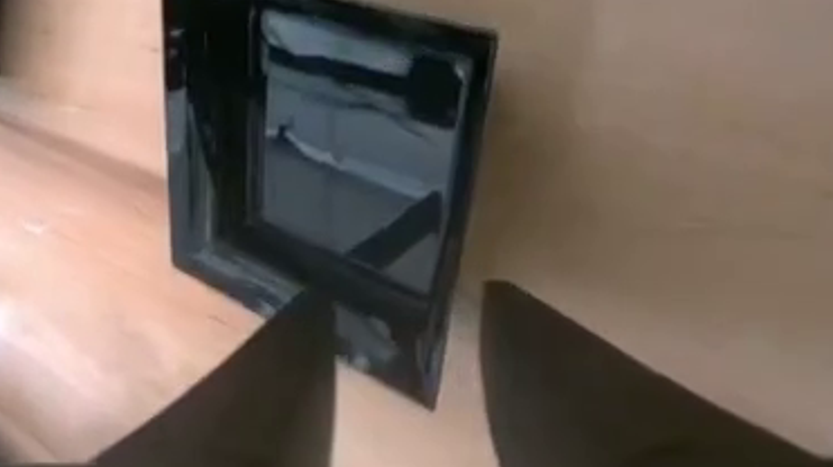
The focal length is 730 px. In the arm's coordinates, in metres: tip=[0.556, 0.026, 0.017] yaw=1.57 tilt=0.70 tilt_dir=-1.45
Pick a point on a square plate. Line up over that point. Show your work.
Square plate: at (322, 169)
Going straight down, the gripper lands at: (425, 302)
Gap right in the image ≈ -0.024 m
Gap up in the image ≈ 0.014 m
Image right, in the arm's axes = (cos(yaw), sin(yaw)) = (cos(1.57), sin(1.57)) = (0.001, 1.000)
Image up, in the arm's axes = (-sin(yaw), cos(yaw)) = (-1.000, 0.001)
Move = gap right × image right + gap up × image up = -0.024 × (0.001, 1.000) + 0.014 × (-1.000, 0.001) = (-0.014, -0.024) m
Target = tip + move = (0.556, 0.026) + (-0.014, -0.024) = (0.542, 0.002) m
Length of the move = √((-0.014)² + (-0.024)²) = 0.028 m
Lined up before moving (within 0.02 m)? 0.028 ≥ 0.02, so no
